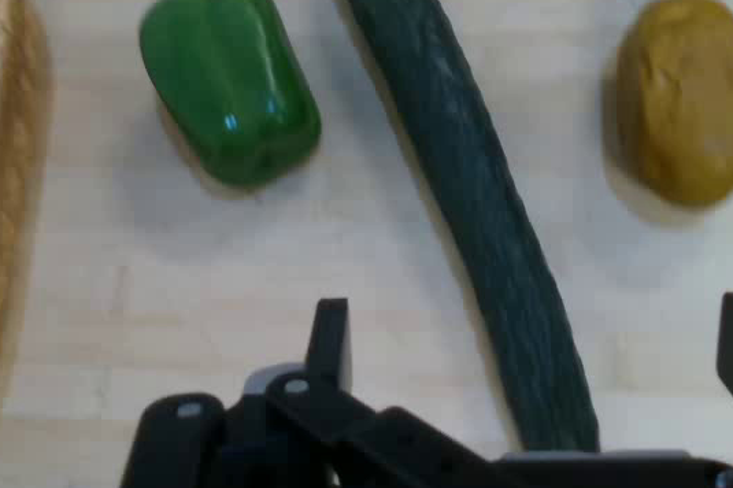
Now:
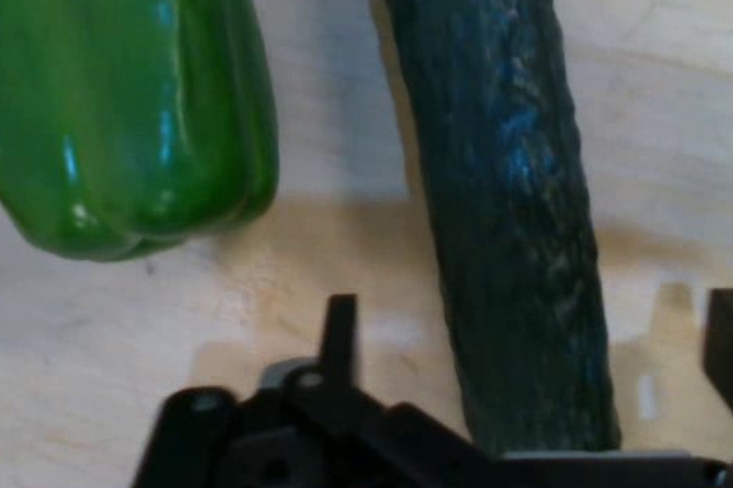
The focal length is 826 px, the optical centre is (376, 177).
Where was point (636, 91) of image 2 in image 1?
[497, 53]
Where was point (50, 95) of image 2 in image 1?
[211, 78]
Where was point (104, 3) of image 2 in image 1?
[231, 34]
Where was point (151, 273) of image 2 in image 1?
[256, 200]
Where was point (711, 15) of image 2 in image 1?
[526, 10]
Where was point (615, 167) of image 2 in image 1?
[495, 92]
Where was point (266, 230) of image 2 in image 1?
[316, 164]
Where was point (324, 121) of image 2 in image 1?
[338, 101]
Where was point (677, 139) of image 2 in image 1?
[523, 71]
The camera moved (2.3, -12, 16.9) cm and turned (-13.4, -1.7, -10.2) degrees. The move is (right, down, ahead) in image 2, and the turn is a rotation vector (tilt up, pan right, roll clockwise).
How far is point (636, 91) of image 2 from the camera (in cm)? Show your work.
In image 1: (497, 53)
Lens distortion: small
Corrected for the turn = (497, 53) rotated by (13.4, 1.7, 10.2) degrees = (570, -128)
Shift in y = -128 − 91 = -219 px
Pixels from centre = -128 − 177 = -305 px
Depth = (focal length × move down − pixels from centre × move ahead) / shift = (826 × (-12) − (-305) × 16.9) / (-219) = (-9912 − (-5154.5)) / (-219) = -4757.5 / (-219) = 21.7 cm
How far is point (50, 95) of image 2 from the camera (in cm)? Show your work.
In image 1: (211, 78)
Lens distortion: small
Corrected for the turn = (211, 78) rotated by (13.4, 1.7, 10.2) degrees = (266, -153)
Shift in y = -153 − 95 = -248 px
Pixels from centre = -153 − 177 = -330 px
Depth = (focal length × move down − pixels from centre × move ahead) / shift = (826 × (-12) − (-330) × 16.9) / (-248) = (-9912 − (-5577)) / (-248) = -4335 / (-248) = 17.5 cm
